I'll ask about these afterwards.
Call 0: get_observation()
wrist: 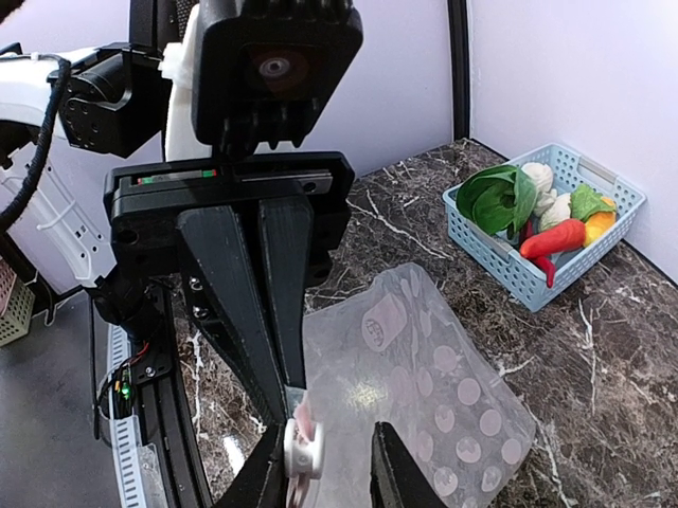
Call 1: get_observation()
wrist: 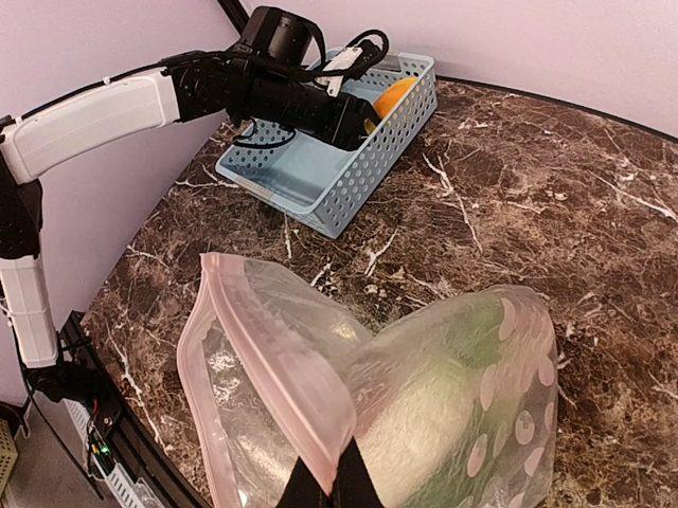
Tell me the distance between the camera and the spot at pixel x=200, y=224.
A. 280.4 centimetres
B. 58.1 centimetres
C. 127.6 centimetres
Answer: B
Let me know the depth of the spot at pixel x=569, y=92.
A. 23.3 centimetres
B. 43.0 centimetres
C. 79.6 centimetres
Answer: B
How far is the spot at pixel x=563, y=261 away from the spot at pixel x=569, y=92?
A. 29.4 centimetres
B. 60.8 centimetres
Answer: A
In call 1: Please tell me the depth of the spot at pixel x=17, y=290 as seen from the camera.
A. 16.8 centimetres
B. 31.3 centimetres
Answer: B
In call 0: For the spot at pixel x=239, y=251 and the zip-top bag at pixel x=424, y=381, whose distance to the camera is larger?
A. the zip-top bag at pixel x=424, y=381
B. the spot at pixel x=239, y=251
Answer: A
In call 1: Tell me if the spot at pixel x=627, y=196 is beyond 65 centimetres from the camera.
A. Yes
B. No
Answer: B
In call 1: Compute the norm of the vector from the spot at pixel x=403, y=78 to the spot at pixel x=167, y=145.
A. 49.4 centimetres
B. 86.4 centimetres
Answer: A
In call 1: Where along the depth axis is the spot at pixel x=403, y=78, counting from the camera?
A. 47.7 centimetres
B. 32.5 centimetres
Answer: A
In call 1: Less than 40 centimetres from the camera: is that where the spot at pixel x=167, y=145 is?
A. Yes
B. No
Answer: B
